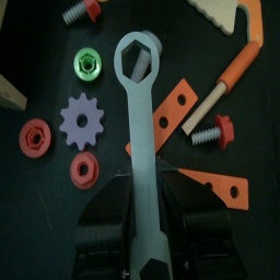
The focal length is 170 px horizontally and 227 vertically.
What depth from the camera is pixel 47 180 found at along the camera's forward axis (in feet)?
0.530

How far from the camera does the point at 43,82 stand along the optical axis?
17.4cm

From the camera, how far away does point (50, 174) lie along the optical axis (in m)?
0.163

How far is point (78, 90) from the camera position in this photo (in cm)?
17.6

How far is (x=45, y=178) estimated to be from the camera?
162 mm

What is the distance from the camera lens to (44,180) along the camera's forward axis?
161 mm

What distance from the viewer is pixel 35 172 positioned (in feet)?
0.530

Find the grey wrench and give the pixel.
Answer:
(140, 142)

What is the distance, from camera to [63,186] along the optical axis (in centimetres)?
16.2
